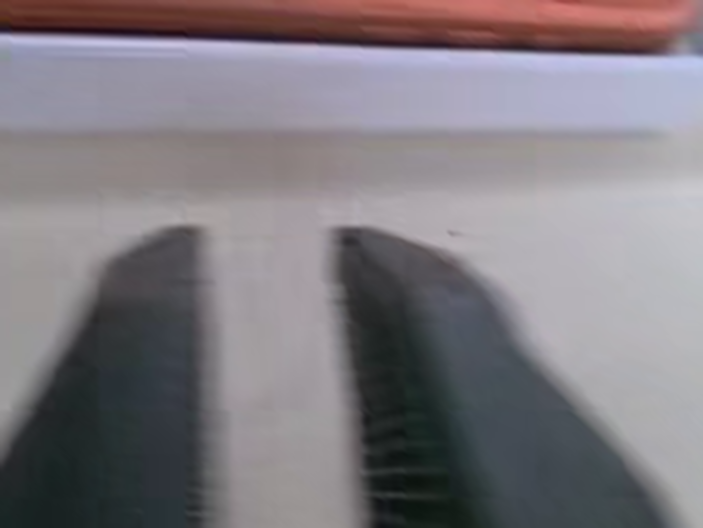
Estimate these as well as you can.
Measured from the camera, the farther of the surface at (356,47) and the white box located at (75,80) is the surface at (356,47).
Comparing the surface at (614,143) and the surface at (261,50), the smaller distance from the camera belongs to the surface at (261,50).
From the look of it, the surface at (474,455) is 6.9 centimetres from the camera.
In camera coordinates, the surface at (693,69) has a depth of 19.1 centimetres.
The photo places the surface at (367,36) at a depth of 15.3 centimetres.
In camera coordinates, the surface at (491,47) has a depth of 17.0 centimetres.
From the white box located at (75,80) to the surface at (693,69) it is 11.1 centimetres.
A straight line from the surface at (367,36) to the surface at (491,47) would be 2.5 centimetres long.
